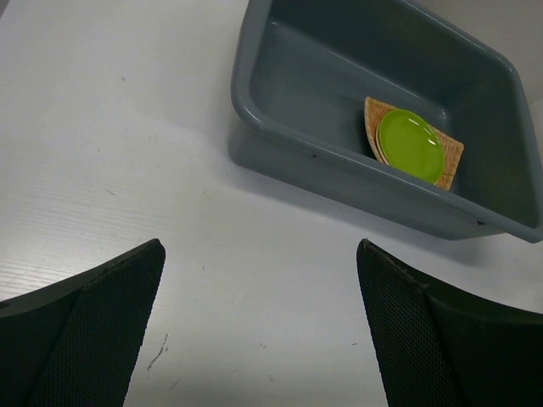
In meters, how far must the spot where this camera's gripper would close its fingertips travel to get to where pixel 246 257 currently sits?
0.293

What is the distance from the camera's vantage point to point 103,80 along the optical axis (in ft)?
1.439

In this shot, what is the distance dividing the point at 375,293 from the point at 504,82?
687mm

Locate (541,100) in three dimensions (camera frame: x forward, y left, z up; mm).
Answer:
(865, -709, 279)

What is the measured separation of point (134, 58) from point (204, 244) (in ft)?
0.935

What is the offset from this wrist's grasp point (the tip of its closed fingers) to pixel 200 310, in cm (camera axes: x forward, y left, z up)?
(24.3, 7.8, -10.6)

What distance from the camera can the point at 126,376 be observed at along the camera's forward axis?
111 millimetres

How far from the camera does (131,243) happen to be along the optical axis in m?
0.387

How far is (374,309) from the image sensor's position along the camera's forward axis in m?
0.120

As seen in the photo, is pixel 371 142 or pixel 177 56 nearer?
pixel 177 56

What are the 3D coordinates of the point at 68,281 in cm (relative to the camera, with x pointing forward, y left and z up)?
(9.4, 5.8, -2.1)

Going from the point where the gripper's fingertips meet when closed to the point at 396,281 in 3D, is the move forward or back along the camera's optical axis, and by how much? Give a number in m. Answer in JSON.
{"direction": "back", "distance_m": 0.051}

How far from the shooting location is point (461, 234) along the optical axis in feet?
1.758

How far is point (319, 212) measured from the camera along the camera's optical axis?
50.7 centimetres

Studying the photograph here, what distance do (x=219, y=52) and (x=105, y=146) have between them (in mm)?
243

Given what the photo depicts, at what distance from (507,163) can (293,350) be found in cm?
47.9

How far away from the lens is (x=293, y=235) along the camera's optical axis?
47.6 centimetres

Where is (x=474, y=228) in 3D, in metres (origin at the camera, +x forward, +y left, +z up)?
(0.491, -0.302, -0.032)

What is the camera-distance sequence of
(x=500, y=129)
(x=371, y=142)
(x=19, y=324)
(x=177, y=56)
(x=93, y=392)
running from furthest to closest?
(x=500, y=129)
(x=371, y=142)
(x=177, y=56)
(x=93, y=392)
(x=19, y=324)

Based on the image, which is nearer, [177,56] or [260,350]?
[260,350]

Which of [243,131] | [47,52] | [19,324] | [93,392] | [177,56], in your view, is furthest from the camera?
[177,56]

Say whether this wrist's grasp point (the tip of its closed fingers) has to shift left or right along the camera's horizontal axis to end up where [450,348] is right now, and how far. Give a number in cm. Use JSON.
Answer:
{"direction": "right", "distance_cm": 4.4}

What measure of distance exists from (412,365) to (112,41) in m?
0.533

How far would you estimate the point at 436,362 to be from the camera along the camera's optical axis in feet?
0.249

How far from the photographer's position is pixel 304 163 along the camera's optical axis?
16.37 inches

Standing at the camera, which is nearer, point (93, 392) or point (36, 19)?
point (93, 392)

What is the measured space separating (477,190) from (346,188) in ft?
0.990
